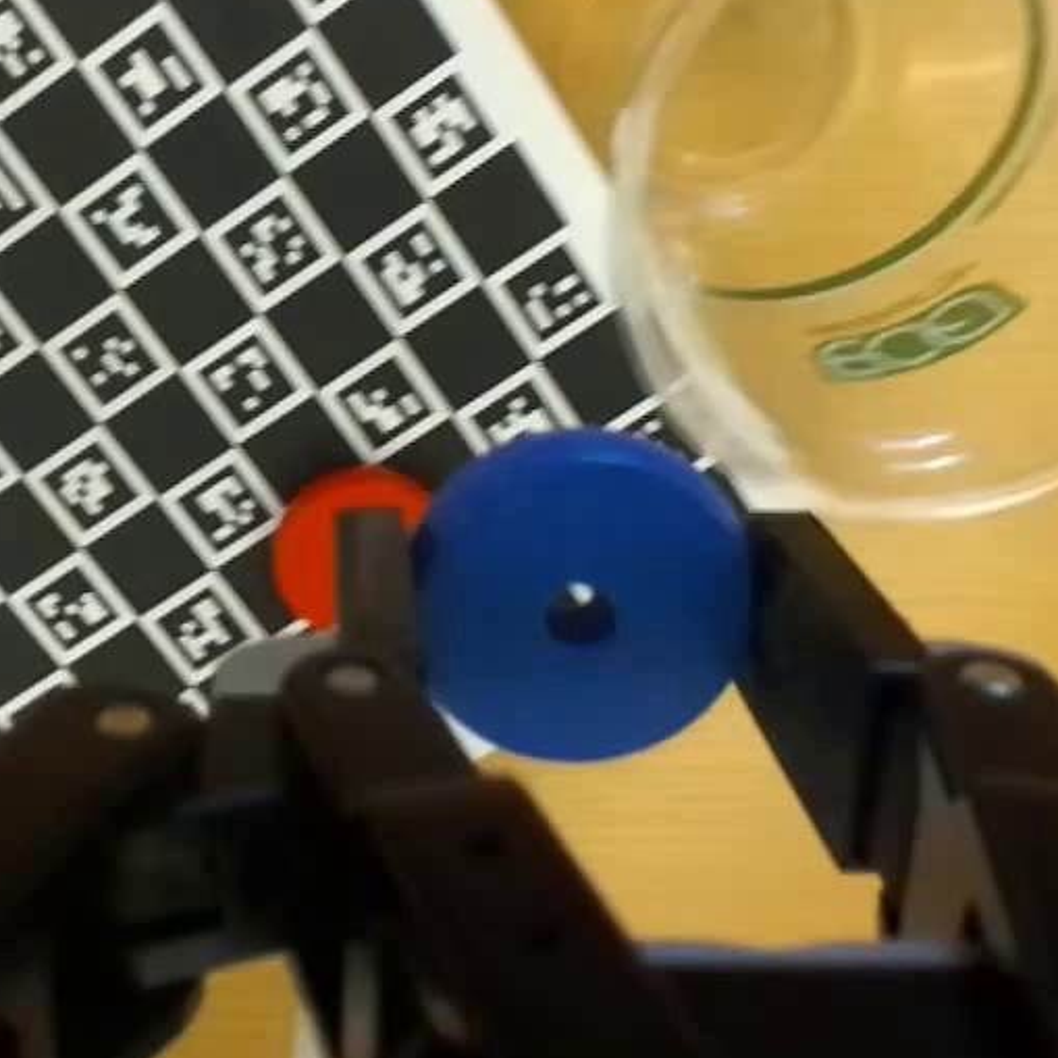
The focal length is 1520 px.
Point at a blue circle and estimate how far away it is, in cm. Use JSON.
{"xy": [568, 493], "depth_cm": 16.1}
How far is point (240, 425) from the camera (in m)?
0.311
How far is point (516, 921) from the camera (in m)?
0.090
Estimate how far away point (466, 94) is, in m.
0.290
